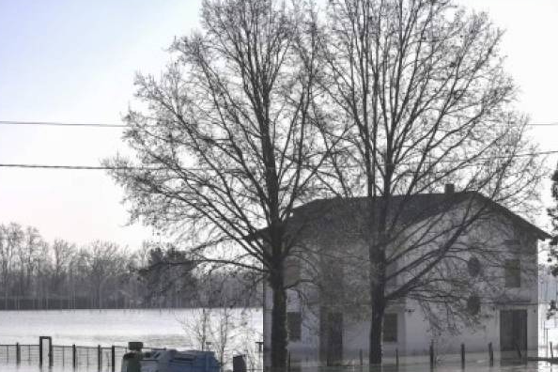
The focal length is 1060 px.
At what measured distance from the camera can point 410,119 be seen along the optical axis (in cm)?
4627

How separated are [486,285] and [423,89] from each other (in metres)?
14.0

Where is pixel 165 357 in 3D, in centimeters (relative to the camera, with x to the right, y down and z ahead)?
(-481, 728, 4492)

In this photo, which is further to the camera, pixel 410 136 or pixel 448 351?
pixel 448 351

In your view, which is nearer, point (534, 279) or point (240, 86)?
point (240, 86)

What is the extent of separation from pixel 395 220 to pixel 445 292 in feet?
13.4

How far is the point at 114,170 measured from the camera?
42.9 metres

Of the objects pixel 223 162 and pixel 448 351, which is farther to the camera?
pixel 448 351

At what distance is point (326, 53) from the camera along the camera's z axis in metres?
46.0

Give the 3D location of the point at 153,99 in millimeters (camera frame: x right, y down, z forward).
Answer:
(-5181, -3587, 44029)

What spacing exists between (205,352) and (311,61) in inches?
516

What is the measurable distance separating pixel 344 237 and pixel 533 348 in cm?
2427

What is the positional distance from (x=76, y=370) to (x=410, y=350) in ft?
65.1

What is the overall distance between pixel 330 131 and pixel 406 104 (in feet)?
13.0

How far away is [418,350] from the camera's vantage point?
59.7 meters

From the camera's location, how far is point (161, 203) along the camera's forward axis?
142 ft

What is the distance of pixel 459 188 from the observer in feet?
151

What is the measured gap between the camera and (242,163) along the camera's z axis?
44.5 meters

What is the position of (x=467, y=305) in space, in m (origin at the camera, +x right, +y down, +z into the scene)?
(8.89, 5.65, 49.85)

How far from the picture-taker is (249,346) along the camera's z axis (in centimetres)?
7596

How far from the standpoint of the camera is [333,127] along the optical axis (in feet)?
148
